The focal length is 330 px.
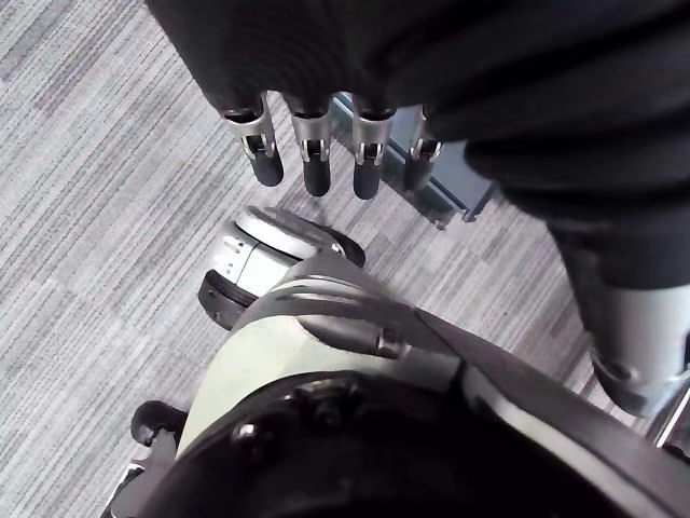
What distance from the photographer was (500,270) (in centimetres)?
63.2

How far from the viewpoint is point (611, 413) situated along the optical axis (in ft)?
2.287

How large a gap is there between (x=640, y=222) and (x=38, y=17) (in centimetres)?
74.3

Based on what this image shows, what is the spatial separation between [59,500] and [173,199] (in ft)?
1.647

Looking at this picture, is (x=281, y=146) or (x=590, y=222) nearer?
(x=590, y=222)

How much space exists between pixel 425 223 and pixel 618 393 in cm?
49.7

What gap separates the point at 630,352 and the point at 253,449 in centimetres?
11.1

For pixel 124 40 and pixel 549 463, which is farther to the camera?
pixel 124 40

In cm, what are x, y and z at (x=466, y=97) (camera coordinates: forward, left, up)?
(6.3, -2.1, 3.3)

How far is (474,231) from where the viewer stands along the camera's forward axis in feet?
2.027

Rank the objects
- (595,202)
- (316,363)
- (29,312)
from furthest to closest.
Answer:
(29,312)
(316,363)
(595,202)

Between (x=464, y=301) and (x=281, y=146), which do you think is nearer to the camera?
(x=281, y=146)

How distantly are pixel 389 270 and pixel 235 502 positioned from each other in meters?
0.530

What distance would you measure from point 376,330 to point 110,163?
567mm

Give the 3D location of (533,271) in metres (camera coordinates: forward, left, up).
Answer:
(0.645, -0.350, -0.005)

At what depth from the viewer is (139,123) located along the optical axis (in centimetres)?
50.1

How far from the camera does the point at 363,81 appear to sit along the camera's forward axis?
0.076m

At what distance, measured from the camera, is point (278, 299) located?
0.137 meters

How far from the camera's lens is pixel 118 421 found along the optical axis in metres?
0.516

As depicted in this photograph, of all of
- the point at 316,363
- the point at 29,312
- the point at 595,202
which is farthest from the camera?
the point at 29,312

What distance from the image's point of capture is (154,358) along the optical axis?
0.522 metres

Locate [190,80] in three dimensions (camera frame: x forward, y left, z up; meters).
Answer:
(0.510, 0.254, 0.291)

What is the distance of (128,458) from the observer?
0.521 metres
